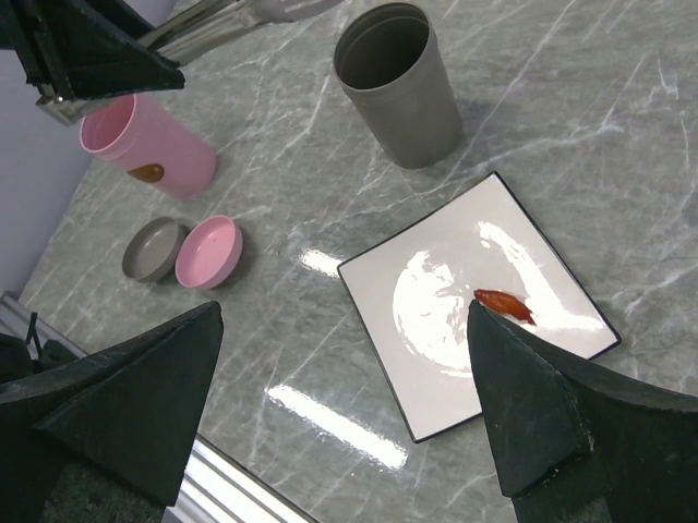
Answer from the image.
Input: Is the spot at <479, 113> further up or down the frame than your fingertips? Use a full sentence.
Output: The spot at <479, 113> is further up in the frame.
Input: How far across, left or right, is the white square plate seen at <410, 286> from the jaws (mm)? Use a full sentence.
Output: The horizontal offset in the image from the tool tip to the white square plate seen at <410, 286> is 63 millimeters to the right.
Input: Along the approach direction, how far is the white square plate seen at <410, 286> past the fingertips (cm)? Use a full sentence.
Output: The along-axis distance from the fingertips to the white square plate seen at <410, 286> works out to 20.4 centimeters.
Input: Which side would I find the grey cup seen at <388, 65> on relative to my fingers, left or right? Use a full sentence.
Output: Aligning the TCP with the grey cup seen at <388, 65> requires a shift to the right.
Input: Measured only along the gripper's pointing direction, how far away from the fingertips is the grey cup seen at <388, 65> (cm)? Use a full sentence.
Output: The gripper's remaining advance to be level with the grey cup seen at <388, 65> is 40.6 centimeters.
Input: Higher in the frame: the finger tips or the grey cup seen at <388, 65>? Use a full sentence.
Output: The grey cup seen at <388, 65> is higher in the frame.
